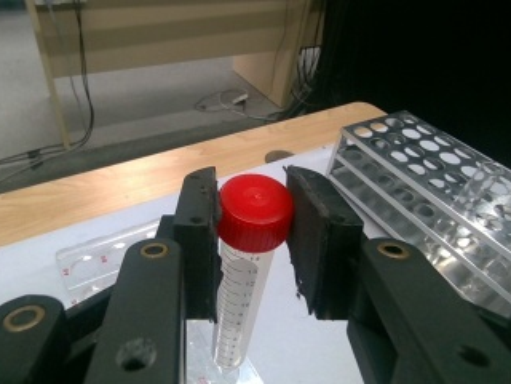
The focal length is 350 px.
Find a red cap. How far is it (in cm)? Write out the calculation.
Pixel: (256, 202)
Endpoints: (222, 210), (291, 216)
Size in the image = √((291 - 222)² + (216 - 210)²) = 69 px
Actual size ≈ 2.0 cm
Distance = focal length · actual size / size in the image = 350 · 2.0 / 69 = 10.1 cm
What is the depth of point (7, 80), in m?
2.04
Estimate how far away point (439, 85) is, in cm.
99.0
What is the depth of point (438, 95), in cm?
100.2
